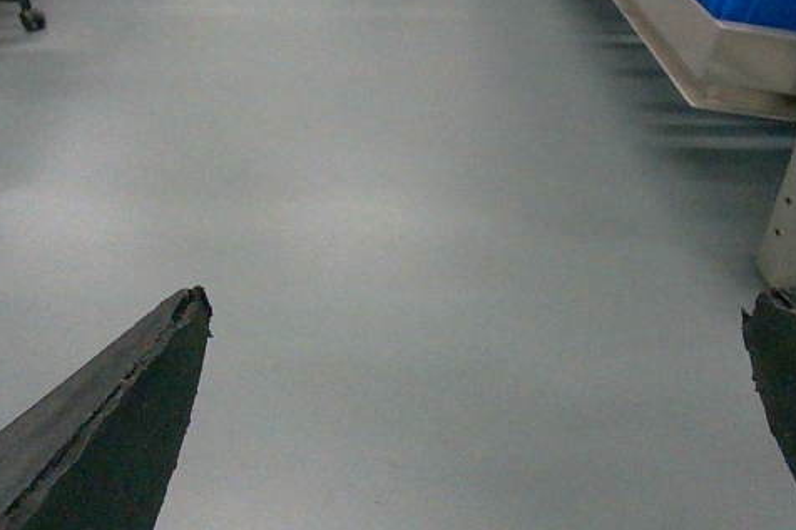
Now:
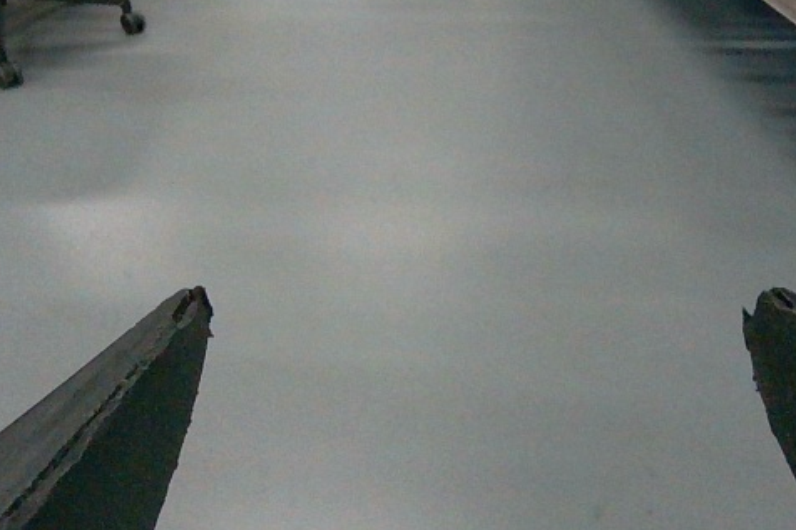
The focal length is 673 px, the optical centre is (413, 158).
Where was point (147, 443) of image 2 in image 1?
on the gripper
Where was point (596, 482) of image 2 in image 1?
[330, 473]
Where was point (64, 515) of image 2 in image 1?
on the gripper
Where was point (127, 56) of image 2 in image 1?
[20, 52]
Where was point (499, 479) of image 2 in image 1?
[236, 469]
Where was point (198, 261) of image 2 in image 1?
[18, 255]
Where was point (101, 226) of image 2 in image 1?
out of view
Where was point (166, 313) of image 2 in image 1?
on the gripper
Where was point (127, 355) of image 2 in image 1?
on the gripper
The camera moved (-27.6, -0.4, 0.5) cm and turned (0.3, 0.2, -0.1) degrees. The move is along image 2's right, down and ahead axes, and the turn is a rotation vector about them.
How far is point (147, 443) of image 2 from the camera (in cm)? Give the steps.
Match in image 1: it moves with the camera, so can't triangulate
Depth by eye ~ 8.4 cm
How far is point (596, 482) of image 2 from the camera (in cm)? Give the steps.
Match in image 1: (330, 473)
Lens distortion: small
Corrected for the turn = (330, 473) rotated by (-0.3, -0.2, 0.1) degrees = (327, 477)
Parallax in x = 327 - 596 = -269 px
Pixels from centre = 327 - 413 = -86 px
Depth = (focal length * move right - pixels from centre * move ahead) / parallax = (673 * (-27.6) - (-86) * 0.5) / (-269) = (-18574.8 - (-43)) / (-269) = -18531.8 / (-269) = 68.9 cm
